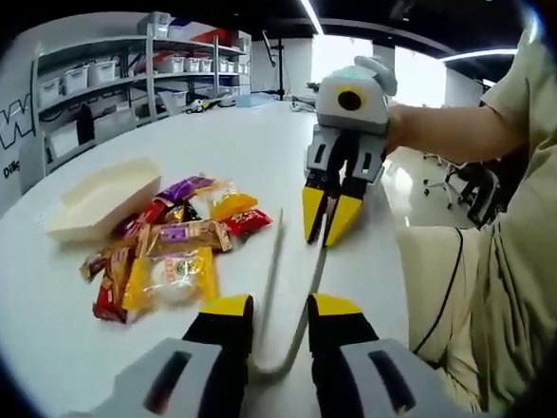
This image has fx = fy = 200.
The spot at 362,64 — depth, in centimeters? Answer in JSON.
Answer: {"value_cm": 15.8}
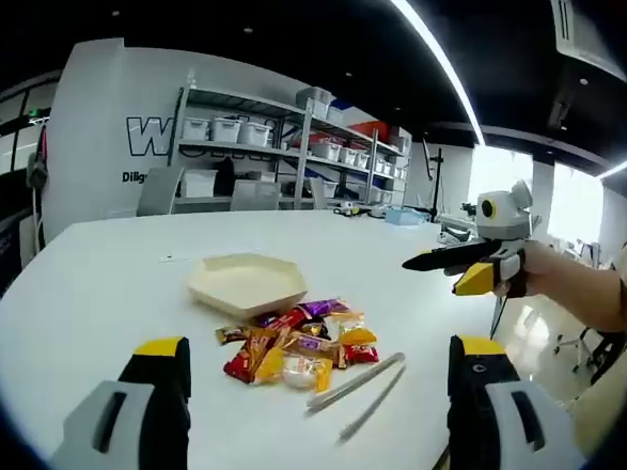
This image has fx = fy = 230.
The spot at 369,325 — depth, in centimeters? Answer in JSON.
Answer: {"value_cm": 31.7}
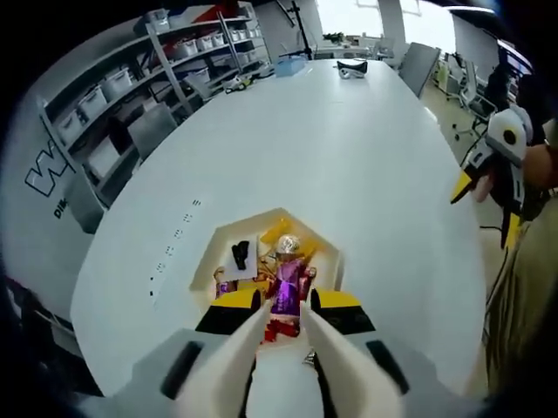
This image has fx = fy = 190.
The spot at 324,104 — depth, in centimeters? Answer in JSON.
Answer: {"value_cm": 53.8}
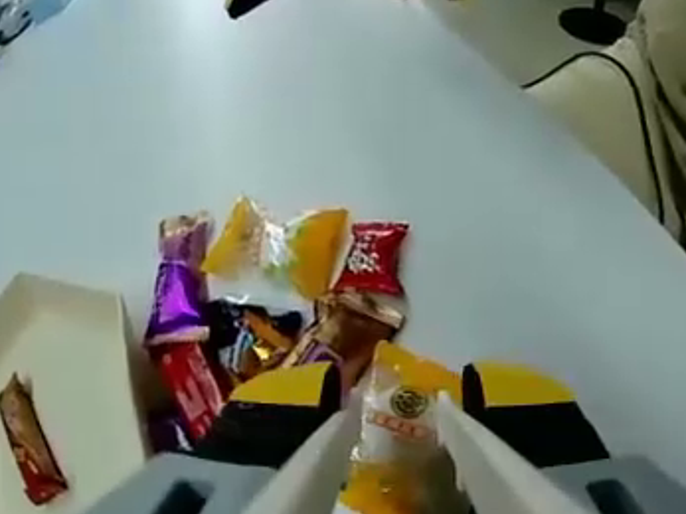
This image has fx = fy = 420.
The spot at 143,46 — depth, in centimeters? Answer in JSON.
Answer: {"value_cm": 44.6}
